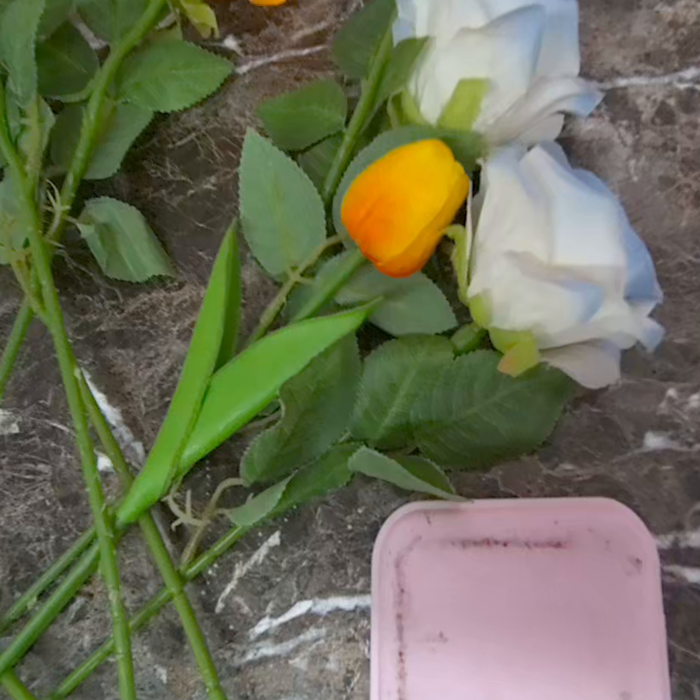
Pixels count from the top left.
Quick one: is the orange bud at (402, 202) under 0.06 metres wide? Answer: Yes
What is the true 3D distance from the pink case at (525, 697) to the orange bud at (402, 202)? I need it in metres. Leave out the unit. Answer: 0.153
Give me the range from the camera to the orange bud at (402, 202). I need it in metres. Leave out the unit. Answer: 0.194
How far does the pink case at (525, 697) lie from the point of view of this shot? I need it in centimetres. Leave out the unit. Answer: 17.6
